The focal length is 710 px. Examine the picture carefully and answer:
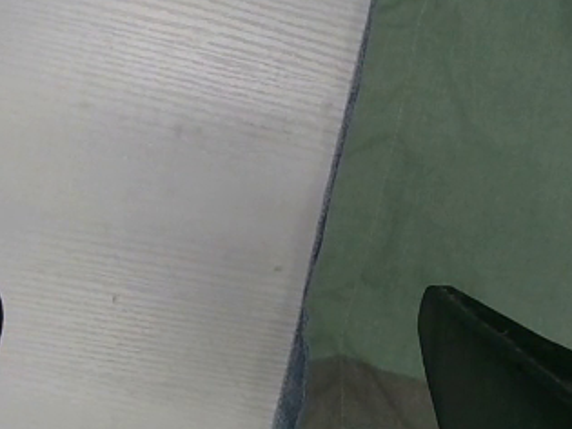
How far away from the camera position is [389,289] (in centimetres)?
31.7

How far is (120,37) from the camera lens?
11.75 inches

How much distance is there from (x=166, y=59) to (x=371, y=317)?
0.471 ft

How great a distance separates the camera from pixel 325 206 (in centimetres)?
31.4

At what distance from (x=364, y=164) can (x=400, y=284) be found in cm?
5.5

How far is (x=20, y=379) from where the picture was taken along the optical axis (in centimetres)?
31.6

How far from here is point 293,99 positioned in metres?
0.307

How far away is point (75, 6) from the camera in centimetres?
29.5

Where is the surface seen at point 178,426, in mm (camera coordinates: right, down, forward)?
(-50, 97, 323)

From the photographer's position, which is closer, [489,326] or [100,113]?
[489,326]

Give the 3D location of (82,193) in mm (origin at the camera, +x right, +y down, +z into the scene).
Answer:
(-89, -9, 306)

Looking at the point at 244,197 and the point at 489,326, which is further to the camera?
the point at 244,197

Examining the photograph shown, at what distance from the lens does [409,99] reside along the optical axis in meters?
0.306

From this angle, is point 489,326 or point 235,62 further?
point 235,62

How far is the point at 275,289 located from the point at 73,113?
117mm

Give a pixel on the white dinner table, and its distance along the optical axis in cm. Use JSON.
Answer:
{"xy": [26, 42], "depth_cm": 29.6}

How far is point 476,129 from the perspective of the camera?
310 mm

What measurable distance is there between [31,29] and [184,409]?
181 millimetres
